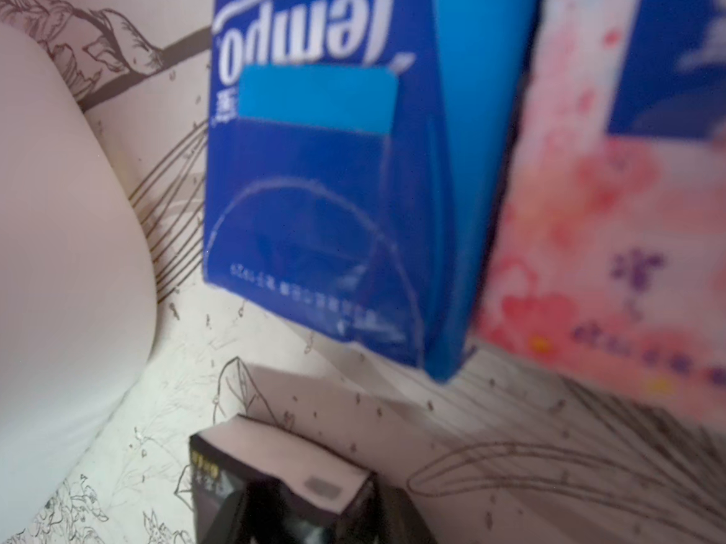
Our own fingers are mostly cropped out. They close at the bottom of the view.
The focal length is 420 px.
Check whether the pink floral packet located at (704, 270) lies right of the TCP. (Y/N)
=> Y
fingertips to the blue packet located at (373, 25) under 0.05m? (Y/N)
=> N
